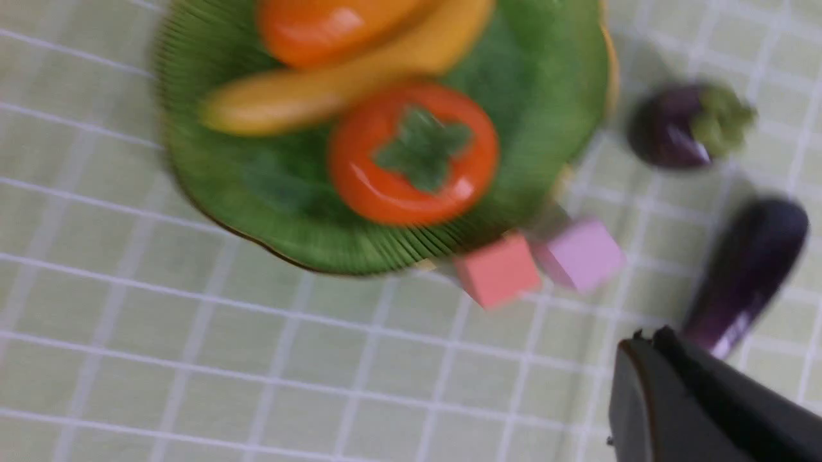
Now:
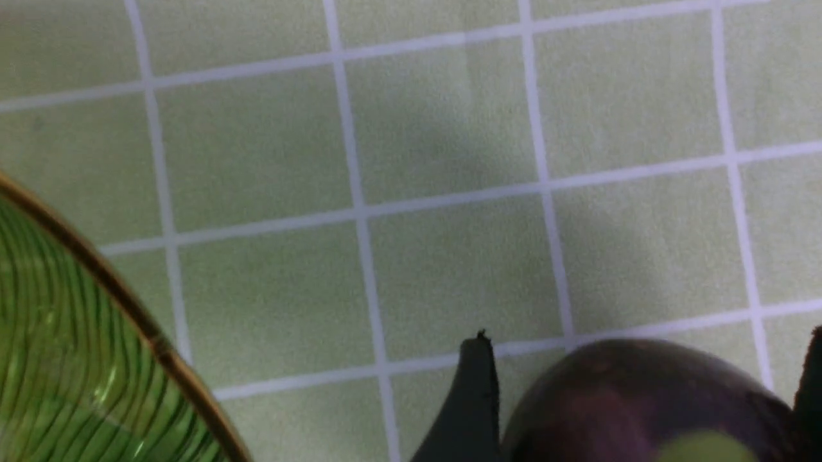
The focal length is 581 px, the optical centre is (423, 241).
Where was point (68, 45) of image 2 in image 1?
out of view
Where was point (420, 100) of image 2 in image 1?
out of view
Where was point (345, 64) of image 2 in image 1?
out of view
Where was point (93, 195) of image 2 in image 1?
out of view
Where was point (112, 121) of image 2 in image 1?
out of view
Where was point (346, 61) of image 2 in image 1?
out of view
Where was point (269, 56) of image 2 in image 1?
out of view
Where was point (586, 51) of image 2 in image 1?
out of view
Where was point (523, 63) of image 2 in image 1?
out of view
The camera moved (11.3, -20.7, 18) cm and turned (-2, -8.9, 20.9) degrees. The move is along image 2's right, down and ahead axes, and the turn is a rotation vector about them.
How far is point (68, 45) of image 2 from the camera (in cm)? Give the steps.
Same point in image 1: out of view, so can't triangulate
Depth by eye ≈ 15.5 cm
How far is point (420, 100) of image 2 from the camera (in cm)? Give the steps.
Same point in image 1: out of view, so can't triangulate
Depth by eye ≈ 15.6 cm
